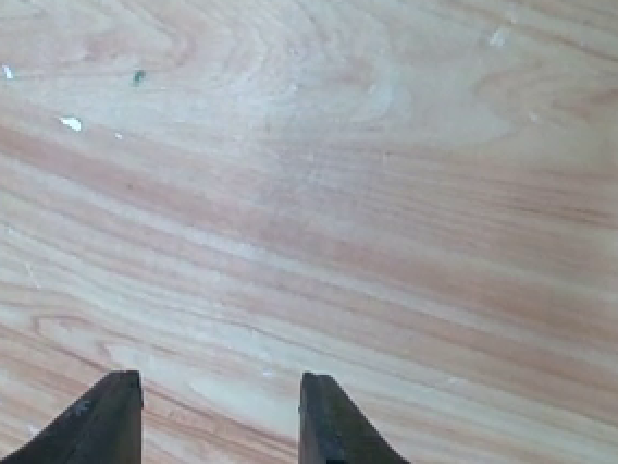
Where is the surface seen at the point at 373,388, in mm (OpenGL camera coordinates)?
(17, -42, -252)

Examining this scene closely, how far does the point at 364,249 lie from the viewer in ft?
0.811

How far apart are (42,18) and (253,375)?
0.391ft

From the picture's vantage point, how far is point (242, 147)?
0.254 metres

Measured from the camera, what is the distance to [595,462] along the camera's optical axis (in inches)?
9.27

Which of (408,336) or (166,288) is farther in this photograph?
(166,288)

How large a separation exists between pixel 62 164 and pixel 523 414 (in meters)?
0.147

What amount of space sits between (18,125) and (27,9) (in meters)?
0.034

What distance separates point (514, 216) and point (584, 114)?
29mm

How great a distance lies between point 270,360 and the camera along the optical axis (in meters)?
0.260

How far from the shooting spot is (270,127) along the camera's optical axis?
0.251 m

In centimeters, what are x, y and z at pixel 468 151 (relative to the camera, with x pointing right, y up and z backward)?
(3.9, 2.0, -23.5)

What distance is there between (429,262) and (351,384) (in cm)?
4.0

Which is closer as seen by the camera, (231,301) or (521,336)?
(521,336)

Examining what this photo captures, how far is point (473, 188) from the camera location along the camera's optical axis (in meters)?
0.236

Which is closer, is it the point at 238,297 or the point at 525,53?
the point at 525,53

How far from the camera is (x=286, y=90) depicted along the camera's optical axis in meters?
0.248

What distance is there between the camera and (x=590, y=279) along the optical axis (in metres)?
0.230

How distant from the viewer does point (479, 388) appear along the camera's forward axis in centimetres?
24.2

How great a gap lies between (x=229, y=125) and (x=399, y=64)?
0.160 feet

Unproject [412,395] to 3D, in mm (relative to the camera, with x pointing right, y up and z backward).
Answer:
(27, -43, -248)
